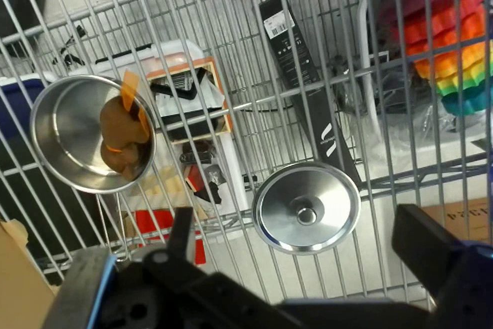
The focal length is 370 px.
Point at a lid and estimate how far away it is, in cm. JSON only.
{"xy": [306, 204], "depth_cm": 33.5}
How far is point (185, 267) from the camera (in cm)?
10.7
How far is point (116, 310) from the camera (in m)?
0.11
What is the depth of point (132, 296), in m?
0.11
